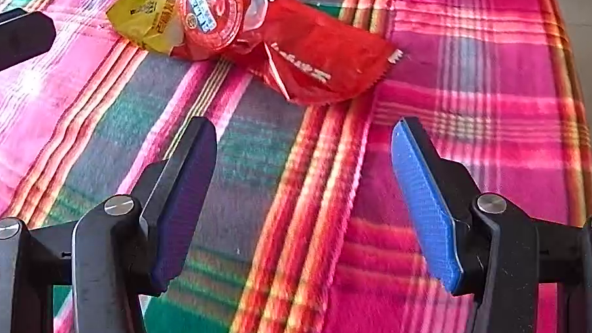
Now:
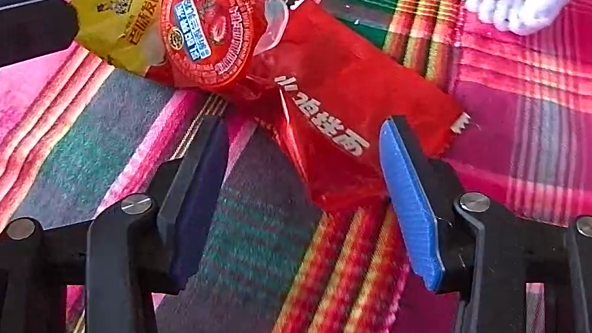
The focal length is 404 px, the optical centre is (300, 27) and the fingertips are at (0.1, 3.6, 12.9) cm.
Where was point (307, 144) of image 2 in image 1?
[284, 71]
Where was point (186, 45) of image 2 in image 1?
[199, 23]
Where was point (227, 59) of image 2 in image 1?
[228, 26]
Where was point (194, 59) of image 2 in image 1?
[205, 31]
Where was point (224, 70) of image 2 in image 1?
[226, 35]
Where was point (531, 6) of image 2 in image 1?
out of view
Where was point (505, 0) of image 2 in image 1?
out of view
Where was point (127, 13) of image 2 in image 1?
[153, 12]
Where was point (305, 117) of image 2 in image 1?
[282, 56]
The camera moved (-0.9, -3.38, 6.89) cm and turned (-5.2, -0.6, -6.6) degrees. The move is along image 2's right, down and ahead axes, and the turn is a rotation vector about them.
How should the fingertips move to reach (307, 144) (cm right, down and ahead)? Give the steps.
Same point in image 1: (284, 71)
Lens distortion: small
With the camera's turn undone = (284, 71) rotated by (5.2, 0.6, 6.6) degrees = (285, 32)
Shift in y = 32 - 144 = -112 px
Pixels from centre = 32 - 27 = 5 px
Depth = (focal length * move down - pixels from centre * move ahead) / shift = (404 * (-3.38) - 5 * 6.89) / (-112) = (-1365.52 - 34.45) / (-112) = -1399.97 / (-112) = 12.5 cm
Right of the camera = (x - centre x) * depth / focal length = (307 - 300) * 12.5 / 404 = 0.2 cm
Down from the camera = (y - centre y) * depth / focal length = (144 - 27) * 12.5 / 404 = 3.6 cm
Offset = (right, down, depth) - fingertips = (0.2, 3.6, 12.5) - (0.1, 3.6, 12.9) = (0.1, 0.0, -0.4) cm
Would the fingertips close on that exact spot? yes
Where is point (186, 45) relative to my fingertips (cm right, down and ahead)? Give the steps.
Same point in image 1: (199, 23)
Lens distortion: small
With the camera's turn undone = (199, 23) rotated by (5.2, 0.6, 6.6) degrees = (206, -25)
Shift in y = -25 - 45 = -70 px
Pixels from centre = -25 - 27 = -52 px
Depth = (focal length * move down - pixels from centre * move ahead) / shift = (404 * (-3.38) - (-52) * 6.89) / (-70) = (-1365.52 - (-358.28)) / (-70) = -1007.24 / (-70) = 14.4 cm
Right of the camera = (x - centre x) * depth / focal length = (186 - 300) * 14.4 / 404 = -4.1 cm
Down from the camera = (y - centre y) * depth / focal length = (45 - 27) * 14.4 / 404 = 0.6 cm
Offset = (right, down, depth) - fingertips = (-4.1, 0.6, 14.4) - (0.1, 3.6, 12.9) = (-4.2, -3.0, 1.5) cm
Would the fingertips close on that exact spot? no
